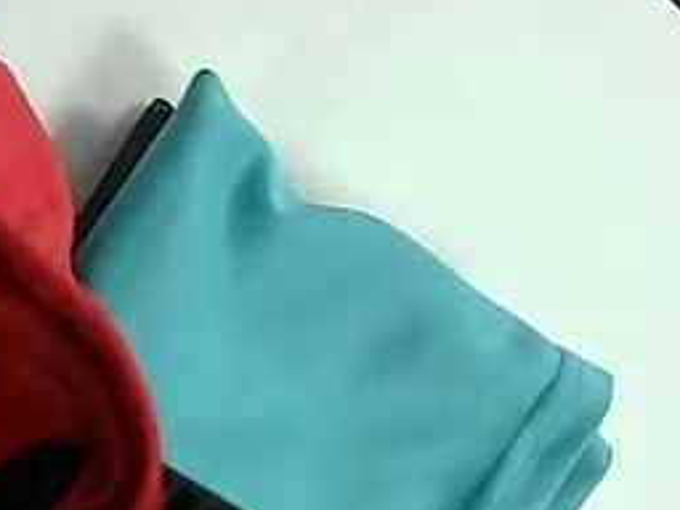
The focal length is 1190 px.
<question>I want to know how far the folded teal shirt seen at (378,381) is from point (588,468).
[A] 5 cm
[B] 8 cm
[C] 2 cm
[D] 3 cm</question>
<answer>[B] 8 cm</answer>
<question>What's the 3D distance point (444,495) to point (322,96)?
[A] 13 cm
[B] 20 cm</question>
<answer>[A] 13 cm</answer>
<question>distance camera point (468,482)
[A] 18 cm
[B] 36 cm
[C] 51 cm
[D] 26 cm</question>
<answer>[B] 36 cm</answer>
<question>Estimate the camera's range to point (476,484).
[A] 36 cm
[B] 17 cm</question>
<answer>[A] 36 cm</answer>
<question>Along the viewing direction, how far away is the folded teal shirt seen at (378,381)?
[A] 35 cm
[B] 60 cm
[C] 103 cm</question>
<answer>[A] 35 cm</answer>
